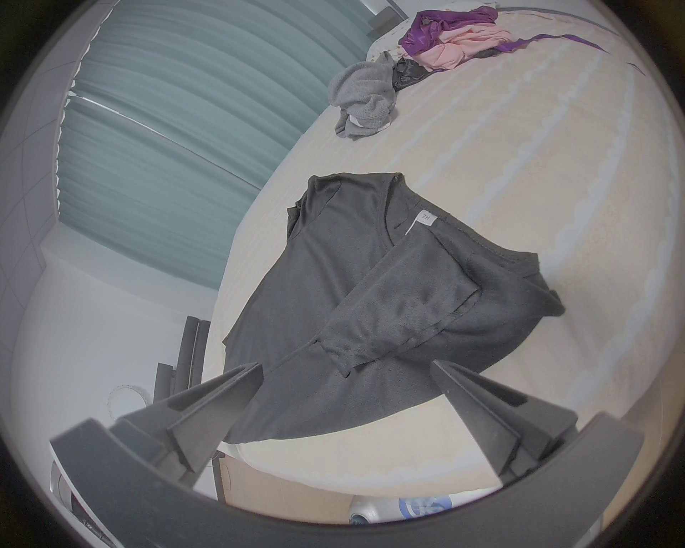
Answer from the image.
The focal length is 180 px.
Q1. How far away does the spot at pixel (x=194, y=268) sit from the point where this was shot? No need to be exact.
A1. 190 cm

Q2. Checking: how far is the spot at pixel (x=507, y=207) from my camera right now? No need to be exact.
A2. 12 cm

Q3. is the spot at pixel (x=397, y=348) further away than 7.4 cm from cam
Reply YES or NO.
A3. YES

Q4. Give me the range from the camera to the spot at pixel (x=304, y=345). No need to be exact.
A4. 22 cm

